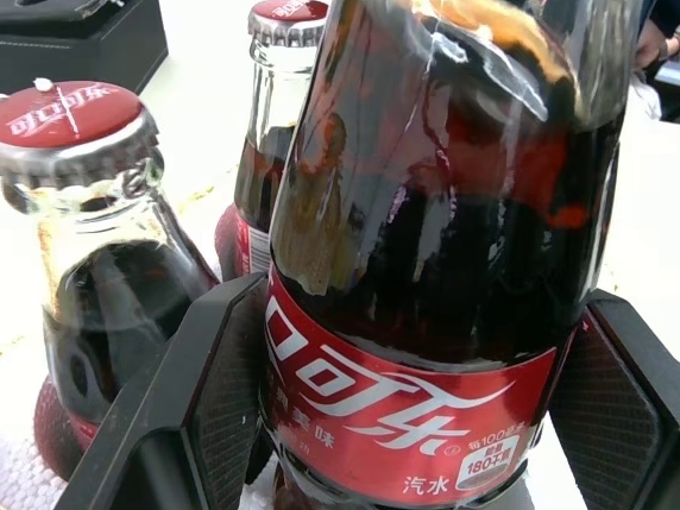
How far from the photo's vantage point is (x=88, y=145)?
0.088 meters

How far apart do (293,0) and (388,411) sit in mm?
138

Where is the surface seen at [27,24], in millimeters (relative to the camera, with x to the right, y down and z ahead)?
(-261, -194, 395)

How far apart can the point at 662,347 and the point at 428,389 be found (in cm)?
3.6

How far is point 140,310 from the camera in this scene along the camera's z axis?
11.1cm

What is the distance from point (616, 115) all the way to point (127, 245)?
0.097m

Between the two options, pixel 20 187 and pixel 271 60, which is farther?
pixel 271 60

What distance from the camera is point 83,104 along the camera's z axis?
9.6 cm

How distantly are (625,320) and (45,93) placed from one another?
0.385 feet

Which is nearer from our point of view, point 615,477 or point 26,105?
point 615,477

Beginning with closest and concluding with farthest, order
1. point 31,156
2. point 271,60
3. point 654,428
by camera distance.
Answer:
point 654,428 < point 31,156 < point 271,60

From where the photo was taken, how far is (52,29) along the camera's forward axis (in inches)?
15.65

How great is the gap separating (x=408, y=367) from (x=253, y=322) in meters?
0.034

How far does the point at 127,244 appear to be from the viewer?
0.346 feet

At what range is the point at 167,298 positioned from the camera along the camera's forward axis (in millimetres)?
113

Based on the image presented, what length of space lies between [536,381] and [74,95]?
10.3cm

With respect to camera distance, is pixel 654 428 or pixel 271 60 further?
pixel 271 60

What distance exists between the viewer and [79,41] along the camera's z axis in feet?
1.312

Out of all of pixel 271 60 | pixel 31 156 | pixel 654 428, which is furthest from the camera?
pixel 271 60

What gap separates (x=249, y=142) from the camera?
0.571 feet

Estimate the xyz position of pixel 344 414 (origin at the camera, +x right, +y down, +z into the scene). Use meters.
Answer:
(0.001, 0.023, 0.069)

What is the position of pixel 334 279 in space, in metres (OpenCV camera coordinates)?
(-0.001, 0.003, 0.065)

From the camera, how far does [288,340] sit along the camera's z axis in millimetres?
73
